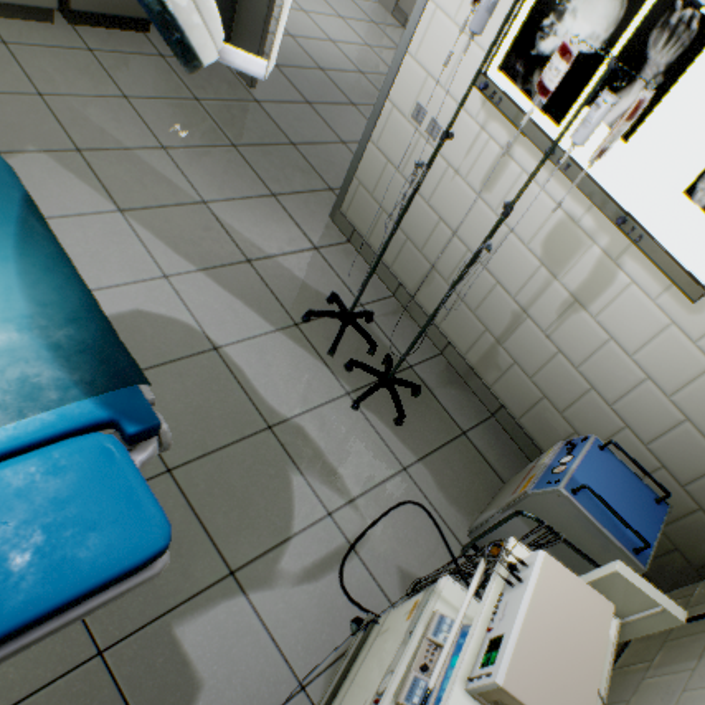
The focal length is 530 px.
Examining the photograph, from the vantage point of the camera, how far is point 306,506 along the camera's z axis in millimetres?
2301

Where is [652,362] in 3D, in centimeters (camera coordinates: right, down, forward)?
(138, 6, 237)

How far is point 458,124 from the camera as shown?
2.84 metres

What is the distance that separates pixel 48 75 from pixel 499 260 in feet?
9.72

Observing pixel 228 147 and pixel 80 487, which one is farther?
pixel 228 147

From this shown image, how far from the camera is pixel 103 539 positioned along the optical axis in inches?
43.9

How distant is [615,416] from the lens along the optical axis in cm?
256

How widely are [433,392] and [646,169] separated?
150 cm

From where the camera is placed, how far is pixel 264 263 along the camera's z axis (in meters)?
3.21

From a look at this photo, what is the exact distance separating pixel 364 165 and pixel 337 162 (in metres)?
0.90

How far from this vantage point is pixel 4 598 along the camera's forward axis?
988 millimetres

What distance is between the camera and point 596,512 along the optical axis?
1957mm

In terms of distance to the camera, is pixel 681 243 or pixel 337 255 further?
pixel 337 255

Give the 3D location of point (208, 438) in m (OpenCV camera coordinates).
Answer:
(-0.63, 0.39, 2.34)

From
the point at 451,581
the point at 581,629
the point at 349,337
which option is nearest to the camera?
the point at 581,629

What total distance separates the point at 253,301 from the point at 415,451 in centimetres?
120

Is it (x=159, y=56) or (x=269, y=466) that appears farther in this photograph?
(x=159, y=56)

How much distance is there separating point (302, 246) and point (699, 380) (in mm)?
2313

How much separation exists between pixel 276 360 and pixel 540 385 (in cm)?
143

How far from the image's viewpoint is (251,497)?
223 cm

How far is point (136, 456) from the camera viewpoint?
1.33 m

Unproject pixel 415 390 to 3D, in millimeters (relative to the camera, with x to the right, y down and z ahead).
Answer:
(356, 226, 2915)

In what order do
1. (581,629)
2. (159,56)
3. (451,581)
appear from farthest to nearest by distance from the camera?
(159,56) → (451,581) → (581,629)
